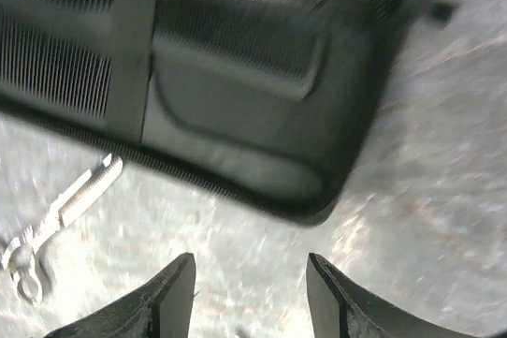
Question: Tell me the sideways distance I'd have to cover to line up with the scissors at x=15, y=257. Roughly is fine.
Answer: Something like 17 cm left.

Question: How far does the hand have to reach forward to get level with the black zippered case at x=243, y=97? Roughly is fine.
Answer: 6 cm along the approach axis.

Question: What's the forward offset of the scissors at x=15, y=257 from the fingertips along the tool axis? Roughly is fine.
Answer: 6 cm.

